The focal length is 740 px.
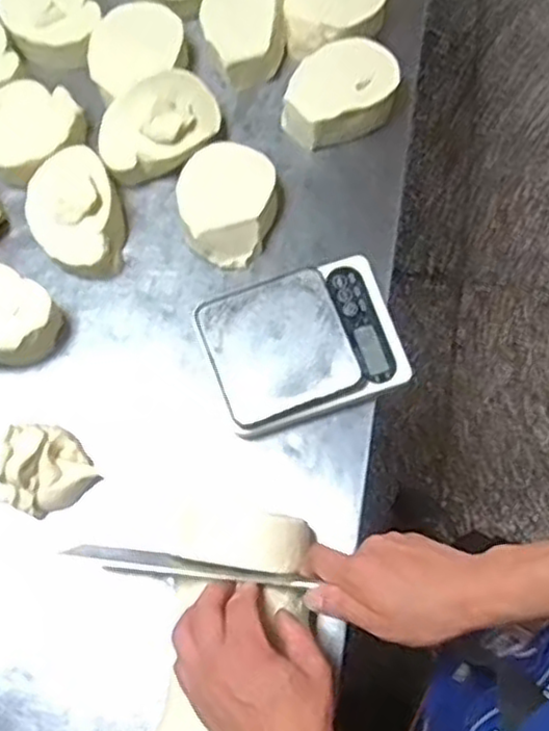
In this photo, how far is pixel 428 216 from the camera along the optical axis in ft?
5.760

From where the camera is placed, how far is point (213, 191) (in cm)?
73.1

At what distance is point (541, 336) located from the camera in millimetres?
1622

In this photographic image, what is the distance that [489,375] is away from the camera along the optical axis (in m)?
1.592

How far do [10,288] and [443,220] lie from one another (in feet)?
4.162

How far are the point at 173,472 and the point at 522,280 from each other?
1.194m

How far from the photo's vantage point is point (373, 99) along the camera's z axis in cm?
76.8

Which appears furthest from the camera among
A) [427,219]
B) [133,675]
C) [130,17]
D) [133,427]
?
[427,219]

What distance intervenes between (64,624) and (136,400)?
0.219 m

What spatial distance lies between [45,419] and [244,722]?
37.7 centimetres

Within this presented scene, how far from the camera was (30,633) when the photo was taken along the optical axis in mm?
641

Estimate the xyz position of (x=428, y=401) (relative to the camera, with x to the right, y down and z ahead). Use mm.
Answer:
(328, 79, 1569)

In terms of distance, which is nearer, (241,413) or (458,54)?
(241,413)

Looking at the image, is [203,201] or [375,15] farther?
[375,15]

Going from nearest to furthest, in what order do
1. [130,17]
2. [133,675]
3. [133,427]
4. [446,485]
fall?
[133,675] → [133,427] → [130,17] → [446,485]

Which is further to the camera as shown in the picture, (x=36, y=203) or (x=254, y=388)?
(x=36, y=203)

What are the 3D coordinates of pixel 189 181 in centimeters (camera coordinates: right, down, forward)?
(-8.0, -17.2, 72.9)

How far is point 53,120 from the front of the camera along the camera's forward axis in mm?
763

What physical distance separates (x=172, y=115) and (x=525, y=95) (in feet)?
4.643

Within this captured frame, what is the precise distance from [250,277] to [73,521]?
29.1 cm

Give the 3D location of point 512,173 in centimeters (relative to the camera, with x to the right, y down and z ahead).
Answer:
(56.4, -45.0, 181.2)

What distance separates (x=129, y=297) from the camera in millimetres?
749

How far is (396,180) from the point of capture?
0.795 metres
